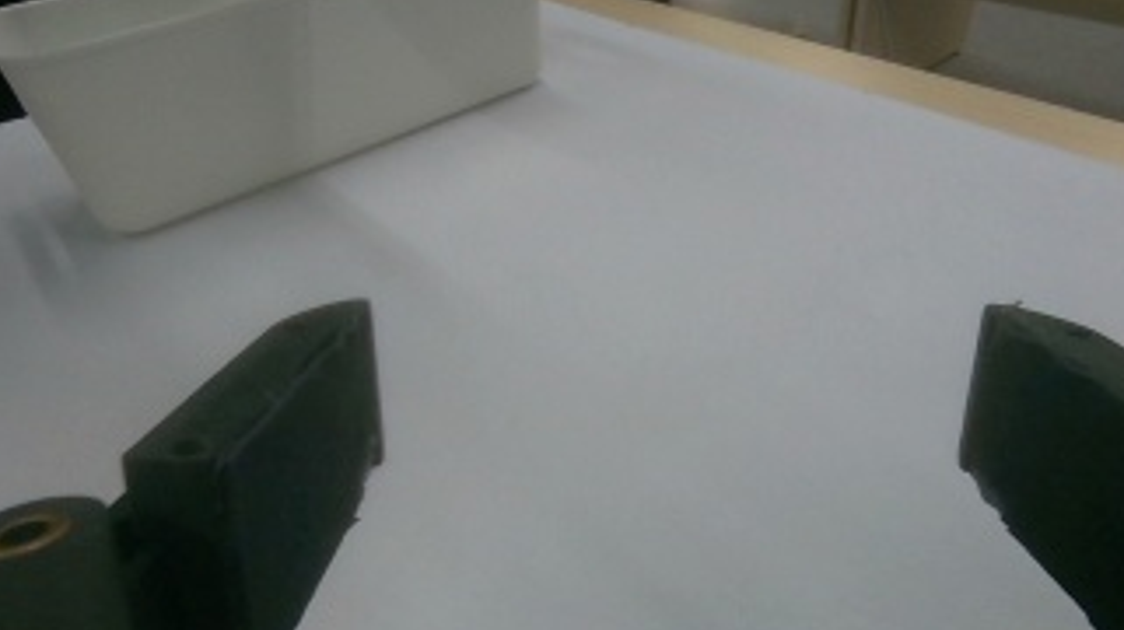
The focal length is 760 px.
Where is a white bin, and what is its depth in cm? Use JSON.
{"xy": [218, 71], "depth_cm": 35.5}
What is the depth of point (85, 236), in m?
0.374
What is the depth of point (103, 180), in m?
0.349
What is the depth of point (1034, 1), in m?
1.492
